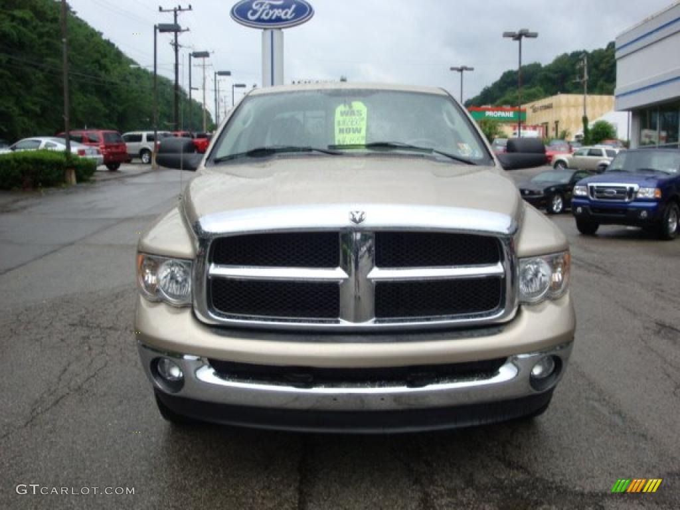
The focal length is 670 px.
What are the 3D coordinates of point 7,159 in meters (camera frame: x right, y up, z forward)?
(-9.89, 2.86, 20.05)

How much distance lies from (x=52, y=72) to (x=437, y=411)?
196ft

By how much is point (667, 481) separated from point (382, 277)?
1642 mm

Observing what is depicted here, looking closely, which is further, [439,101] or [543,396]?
[439,101]

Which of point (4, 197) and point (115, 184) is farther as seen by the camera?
point (115, 184)

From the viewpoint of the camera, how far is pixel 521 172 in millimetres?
35719

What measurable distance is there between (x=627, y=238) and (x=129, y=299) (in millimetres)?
9919

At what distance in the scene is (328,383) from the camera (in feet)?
8.70

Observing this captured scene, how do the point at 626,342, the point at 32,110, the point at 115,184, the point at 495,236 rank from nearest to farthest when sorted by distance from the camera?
the point at 495,236
the point at 626,342
the point at 115,184
the point at 32,110

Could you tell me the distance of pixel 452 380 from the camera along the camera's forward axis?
271 centimetres

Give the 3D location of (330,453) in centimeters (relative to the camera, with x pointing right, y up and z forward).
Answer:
(-5, -98, 331)

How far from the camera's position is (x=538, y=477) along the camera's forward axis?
10.0 ft

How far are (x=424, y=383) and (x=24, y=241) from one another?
32.5 ft

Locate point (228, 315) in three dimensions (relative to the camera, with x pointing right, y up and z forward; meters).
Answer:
(-0.46, -0.25, 2.76)

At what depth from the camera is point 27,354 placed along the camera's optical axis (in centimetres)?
499

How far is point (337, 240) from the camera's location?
2.70 metres

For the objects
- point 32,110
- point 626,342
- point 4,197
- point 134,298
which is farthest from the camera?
point 32,110

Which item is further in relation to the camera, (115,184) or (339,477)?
(115,184)

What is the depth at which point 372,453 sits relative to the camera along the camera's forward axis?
3297mm

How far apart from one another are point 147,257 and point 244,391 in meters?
0.78

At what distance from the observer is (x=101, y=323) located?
5871 millimetres

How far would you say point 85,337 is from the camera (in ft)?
17.9

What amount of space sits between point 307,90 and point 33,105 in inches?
2095
